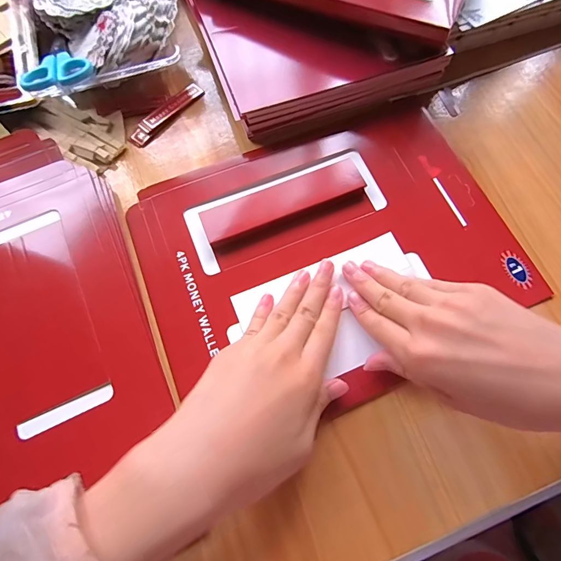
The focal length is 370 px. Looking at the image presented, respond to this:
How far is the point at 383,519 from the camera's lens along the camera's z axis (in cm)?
21.5

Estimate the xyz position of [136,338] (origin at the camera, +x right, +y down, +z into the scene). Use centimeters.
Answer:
(-9.4, 3.8, 24.9)

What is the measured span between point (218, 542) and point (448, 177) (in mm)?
289

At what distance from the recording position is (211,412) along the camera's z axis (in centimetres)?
17.8

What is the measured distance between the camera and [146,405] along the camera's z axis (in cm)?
22.9

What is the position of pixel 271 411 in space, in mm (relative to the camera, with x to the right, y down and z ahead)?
(-4, 64, 186)

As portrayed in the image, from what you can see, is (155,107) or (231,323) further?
(155,107)

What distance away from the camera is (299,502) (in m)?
0.219

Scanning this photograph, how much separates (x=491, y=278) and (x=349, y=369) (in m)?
0.122

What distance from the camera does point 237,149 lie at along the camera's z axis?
303mm

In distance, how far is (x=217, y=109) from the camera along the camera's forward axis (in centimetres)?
31.4

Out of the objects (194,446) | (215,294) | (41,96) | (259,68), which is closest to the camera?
(194,446)

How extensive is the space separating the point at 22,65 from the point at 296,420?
1.084 ft

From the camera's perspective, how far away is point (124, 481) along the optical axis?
0.162m

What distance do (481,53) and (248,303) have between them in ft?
1.009

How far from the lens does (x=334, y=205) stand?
0.287 m

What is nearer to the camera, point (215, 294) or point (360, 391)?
point (360, 391)

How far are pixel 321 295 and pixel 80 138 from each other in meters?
0.231

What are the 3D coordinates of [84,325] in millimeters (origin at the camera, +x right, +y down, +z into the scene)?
(-126, 29, 248)

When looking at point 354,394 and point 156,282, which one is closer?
point 354,394

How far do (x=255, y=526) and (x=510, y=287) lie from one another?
22.4 cm

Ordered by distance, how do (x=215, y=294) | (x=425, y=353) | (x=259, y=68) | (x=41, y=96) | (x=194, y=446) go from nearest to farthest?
(x=194, y=446), (x=425, y=353), (x=215, y=294), (x=41, y=96), (x=259, y=68)

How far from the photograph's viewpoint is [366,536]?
0.212 m
